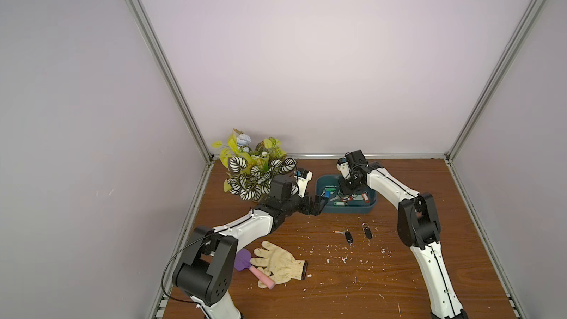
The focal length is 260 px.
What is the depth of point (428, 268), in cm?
66.1
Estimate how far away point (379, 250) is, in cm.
93.5
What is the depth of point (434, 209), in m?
0.665
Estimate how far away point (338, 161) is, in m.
1.041
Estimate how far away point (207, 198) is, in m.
1.111
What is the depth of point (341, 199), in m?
1.076
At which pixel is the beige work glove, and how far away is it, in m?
(271, 261), 0.900 m
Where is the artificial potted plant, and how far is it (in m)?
(255, 171), 0.875 m
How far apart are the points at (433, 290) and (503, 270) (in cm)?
47.1
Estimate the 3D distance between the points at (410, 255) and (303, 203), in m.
0.352
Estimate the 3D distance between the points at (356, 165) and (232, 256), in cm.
54.0
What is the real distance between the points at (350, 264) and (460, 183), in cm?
68.8
